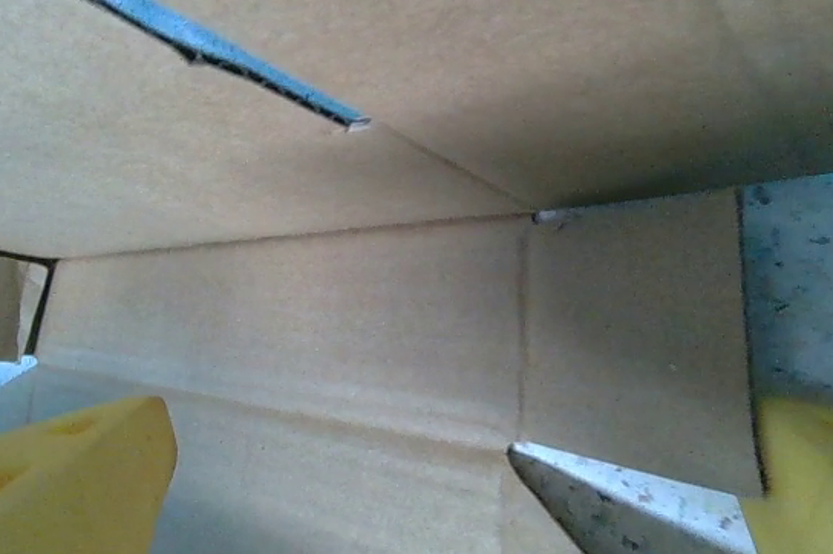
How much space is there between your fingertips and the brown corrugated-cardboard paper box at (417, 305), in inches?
2.0
